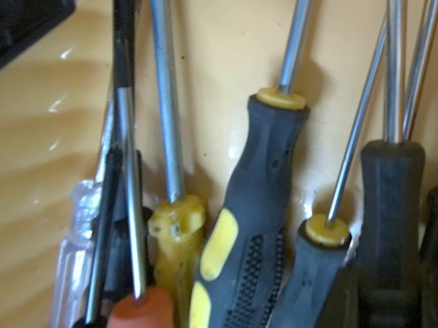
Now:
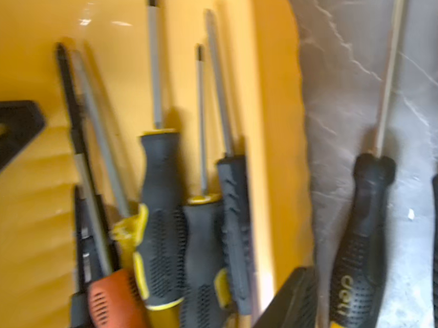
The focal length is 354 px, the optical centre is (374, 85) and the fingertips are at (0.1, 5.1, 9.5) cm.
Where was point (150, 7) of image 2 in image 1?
out of view
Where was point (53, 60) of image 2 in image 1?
out of view
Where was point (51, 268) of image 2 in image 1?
[28, 240]
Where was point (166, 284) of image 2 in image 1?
out of view
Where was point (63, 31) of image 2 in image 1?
out of view
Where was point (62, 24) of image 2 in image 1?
out of view
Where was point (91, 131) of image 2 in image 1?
[144, 34]
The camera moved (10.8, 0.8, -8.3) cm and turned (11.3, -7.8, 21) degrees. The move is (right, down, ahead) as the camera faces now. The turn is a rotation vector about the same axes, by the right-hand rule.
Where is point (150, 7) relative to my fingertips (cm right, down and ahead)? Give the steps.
Same point in image 1: out of view, so can't triangulate
Estimated depth ≈ 19.2 cm
Right of the camera ≈ -12.2 cm
Down from the camera ≈ -4.0 cm
Offset = (right, down, depth) - fingertips = (-12.2, -4.0, 19.2) - (0.1, 5.1, 9.5) = (-12.3, -9.1, 9.7) cm
Between the fingers? no
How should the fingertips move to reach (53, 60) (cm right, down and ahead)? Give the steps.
Same point in image 1: out of view, so can't triangulate
Estimated depth ≈ 19.6 cm
Right of the camera ≈ -17.9 cm
Down from the camera ≈ -1.3 cm
Offset = (right, down, depth) - fingertips = (-17.9, -1.3, 19.6) - (0.1, 5.1, 9.5) = (-18.0, -6.4, 10.1) cm
Between the fingers? no
